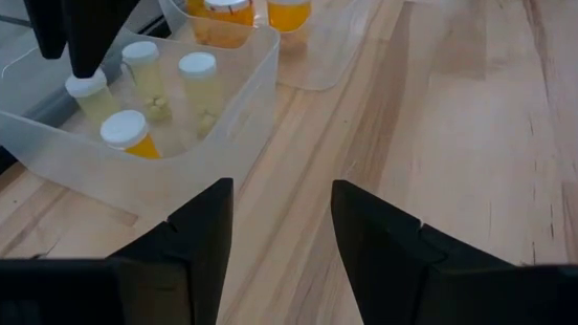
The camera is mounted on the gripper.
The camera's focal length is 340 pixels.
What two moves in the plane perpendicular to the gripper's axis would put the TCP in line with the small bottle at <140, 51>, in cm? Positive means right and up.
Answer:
[-9.9, 3.1]
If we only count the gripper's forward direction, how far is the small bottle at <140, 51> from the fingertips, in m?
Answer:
0.167
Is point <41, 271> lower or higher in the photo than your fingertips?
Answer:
lower
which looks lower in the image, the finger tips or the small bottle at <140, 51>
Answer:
the finger tips
